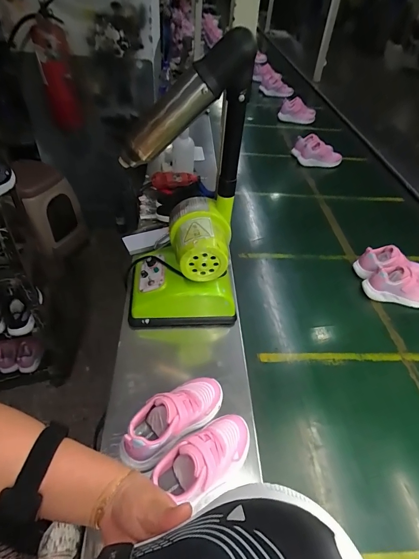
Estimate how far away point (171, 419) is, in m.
0.522
